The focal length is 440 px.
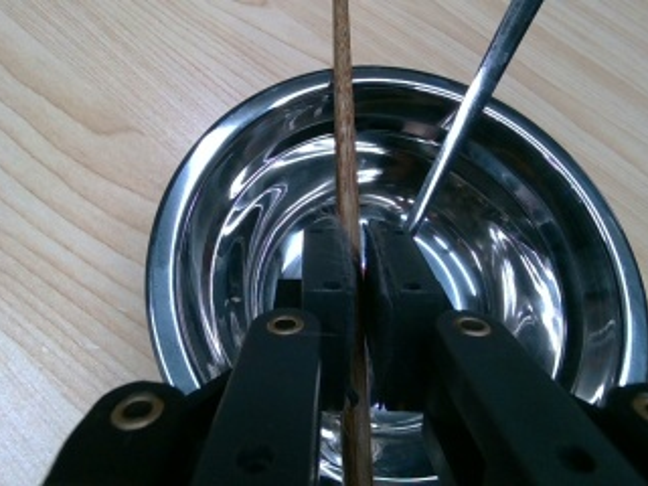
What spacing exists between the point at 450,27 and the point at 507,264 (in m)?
0.15

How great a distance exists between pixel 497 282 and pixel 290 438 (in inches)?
4.94

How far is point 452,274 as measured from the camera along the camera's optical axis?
0.17 m

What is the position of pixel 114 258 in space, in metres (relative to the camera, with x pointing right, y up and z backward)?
(-0.077, -0.006, -0.160)

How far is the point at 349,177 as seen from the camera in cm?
10.9

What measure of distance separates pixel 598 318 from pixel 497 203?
0.05 meters

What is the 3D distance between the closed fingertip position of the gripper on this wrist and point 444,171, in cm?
5.7

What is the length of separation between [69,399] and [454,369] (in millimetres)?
131

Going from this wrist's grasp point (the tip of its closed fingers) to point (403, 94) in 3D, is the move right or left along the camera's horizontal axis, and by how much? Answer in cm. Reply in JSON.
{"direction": "right", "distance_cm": 2.0}

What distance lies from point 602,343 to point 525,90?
0.15 meters

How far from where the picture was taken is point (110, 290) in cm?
15.5

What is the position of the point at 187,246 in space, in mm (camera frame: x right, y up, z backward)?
(-36, -1, -115)

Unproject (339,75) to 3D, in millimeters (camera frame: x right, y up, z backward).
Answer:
(4, 50, -131)

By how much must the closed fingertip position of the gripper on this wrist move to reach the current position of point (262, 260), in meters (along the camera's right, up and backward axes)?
(-0.028, 0.001, -0.036)

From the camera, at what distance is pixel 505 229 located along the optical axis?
15.5 cm

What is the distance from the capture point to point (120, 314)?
0.15m

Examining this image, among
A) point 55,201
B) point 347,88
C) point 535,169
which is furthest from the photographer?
point 55,201

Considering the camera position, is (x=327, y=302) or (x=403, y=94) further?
(x=403, y=94)

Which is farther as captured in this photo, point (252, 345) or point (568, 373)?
point (568, 373)

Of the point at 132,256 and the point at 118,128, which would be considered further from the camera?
the point at 118,128

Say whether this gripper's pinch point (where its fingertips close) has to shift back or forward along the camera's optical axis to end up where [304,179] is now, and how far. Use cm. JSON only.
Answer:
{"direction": "forward", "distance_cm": 4.2}

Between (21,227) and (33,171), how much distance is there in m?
0.02

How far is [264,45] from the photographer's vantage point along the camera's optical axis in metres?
0.21

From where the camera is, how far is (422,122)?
0.15m

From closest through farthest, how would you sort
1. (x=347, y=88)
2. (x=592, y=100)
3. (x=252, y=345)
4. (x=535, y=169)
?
(x=252, y=345) → (x=347, y=88) → (x=535, y=169) → (x=592, y=100)

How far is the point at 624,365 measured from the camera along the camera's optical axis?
119 mm

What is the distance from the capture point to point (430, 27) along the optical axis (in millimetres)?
234
